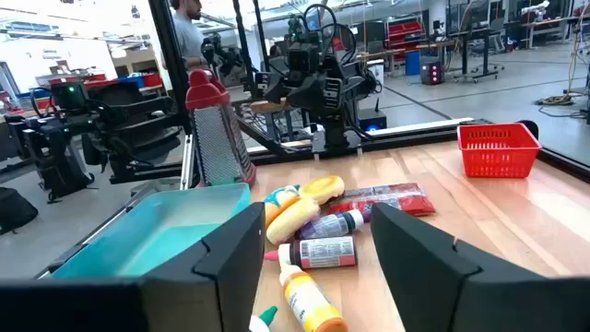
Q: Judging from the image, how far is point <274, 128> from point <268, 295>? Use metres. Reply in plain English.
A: Estimated: 1.82 metres.
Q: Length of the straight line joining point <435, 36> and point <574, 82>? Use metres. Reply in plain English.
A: About 1.90 metres.
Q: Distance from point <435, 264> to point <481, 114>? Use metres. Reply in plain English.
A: About 3.76 metres, straight-line.
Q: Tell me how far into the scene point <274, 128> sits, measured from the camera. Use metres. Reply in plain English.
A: Close to 2.11 metres.
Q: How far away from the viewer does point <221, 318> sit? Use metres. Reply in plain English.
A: Close to 0.06 metres.
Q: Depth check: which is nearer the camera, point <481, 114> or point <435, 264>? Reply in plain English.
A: Point <435, 264>, it seems.
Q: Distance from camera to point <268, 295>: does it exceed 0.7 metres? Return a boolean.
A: False
